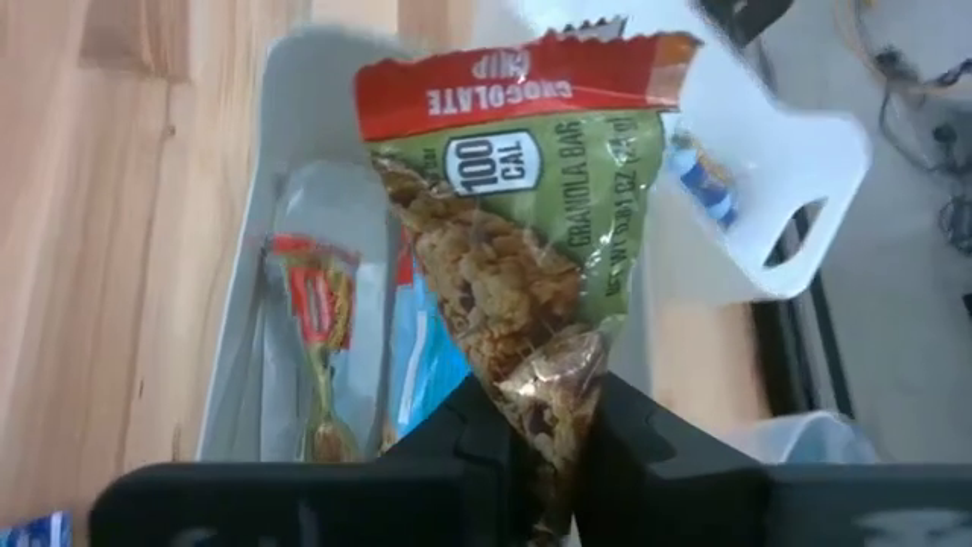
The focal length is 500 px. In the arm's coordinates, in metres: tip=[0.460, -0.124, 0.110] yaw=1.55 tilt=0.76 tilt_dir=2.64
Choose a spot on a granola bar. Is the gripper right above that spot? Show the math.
Granola bar: pixel (509, 228)
Going straight down, the gripper lands at: (417, 388)
Gap right in the image ≈ -0.024 m (measured in the arm's xy plane; from this camera angle, the point appears right of the landing spot)
Gap up in the image ≈ 0.012 m
Image right, in the arm's axes = (cos(yaw), sin(yaw)) = (cos(1.55), sin(1.55)) = (0.021, 1.000)
Image up, in the arm's axes = (-sin(yaw), cos(yaw)) = (-1.000, 0.021)
Move = gap right × image right + gap up × image up = -0.024 × (0.021, 1.000) + 0.012 × (-1.000, 0.021) = (-0.013, -0.024) m
New position = tip + move = (0.460, -0.124) + (-0.013, -0.024) = (0.447, -0.148) m
Length of the move = √((-0.013)² + (-0.024)²) = 0.027 m
Lined up (within 0.02 m)? 0.027 ≥ 0.02, so no
